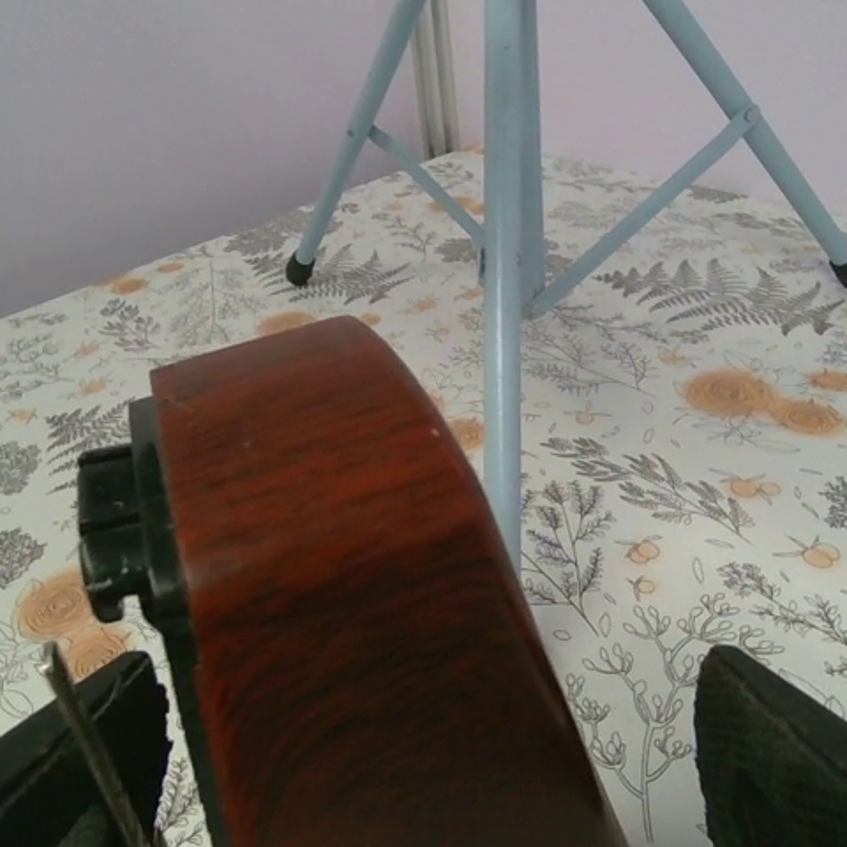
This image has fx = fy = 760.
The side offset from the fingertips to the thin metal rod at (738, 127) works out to 15.1 centimetres right.
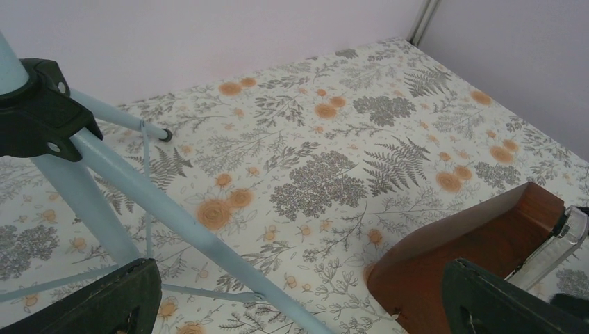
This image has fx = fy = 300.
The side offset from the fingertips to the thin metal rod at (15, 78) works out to 11.8 centimetres left.
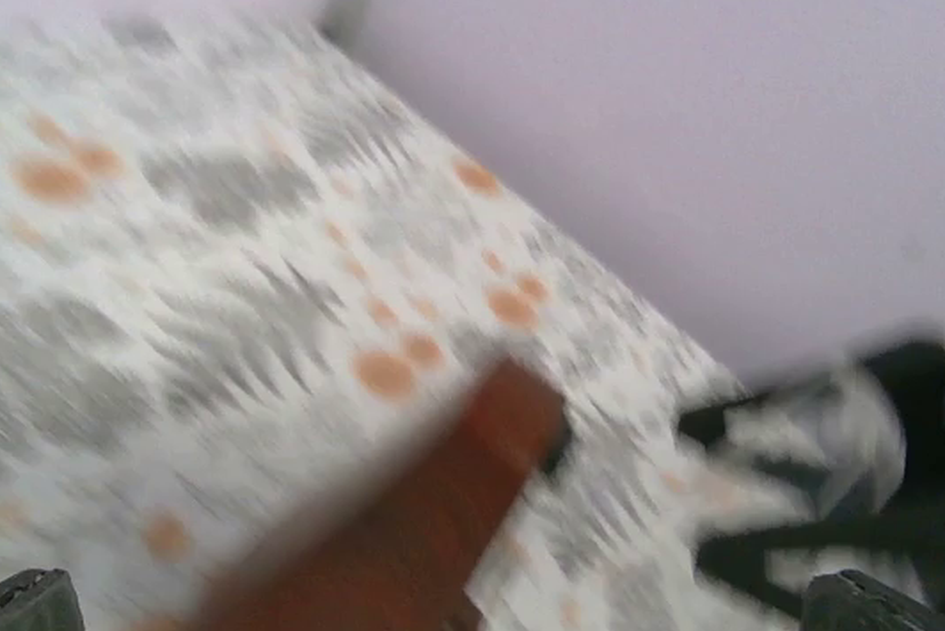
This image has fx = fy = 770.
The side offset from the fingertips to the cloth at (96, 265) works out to 19.9 centimetres left.
